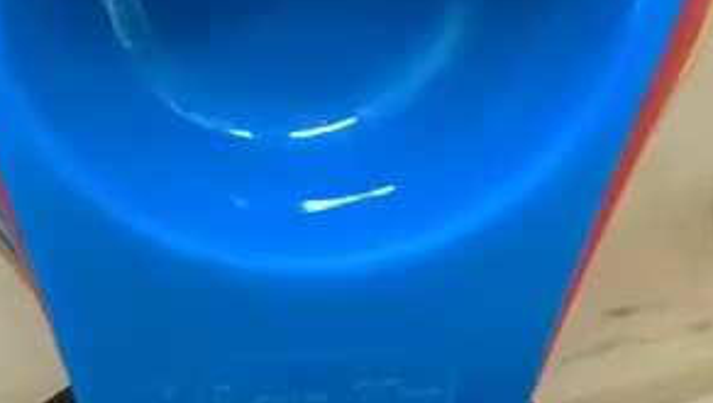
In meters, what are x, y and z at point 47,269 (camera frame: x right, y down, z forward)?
(-0.024, 0.005, 0.059)

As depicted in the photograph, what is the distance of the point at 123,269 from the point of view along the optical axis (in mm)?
60

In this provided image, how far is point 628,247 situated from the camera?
15.1 centimetres

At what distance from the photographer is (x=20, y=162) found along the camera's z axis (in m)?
0.056

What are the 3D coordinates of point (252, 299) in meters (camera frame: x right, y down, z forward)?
(-0.008, 0.008, 0.062)

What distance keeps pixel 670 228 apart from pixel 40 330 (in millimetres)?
114

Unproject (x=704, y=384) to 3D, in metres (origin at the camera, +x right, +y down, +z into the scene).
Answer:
(0.065, 0.035, 0.162)

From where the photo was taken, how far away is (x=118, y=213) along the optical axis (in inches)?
2.31

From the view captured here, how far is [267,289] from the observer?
0.203 feet

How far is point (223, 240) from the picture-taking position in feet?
0.204

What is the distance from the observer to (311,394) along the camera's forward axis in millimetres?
66

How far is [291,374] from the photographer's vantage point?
65 mm

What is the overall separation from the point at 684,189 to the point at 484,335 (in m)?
0.096

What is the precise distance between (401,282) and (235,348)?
1.4cm

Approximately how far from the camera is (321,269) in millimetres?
62
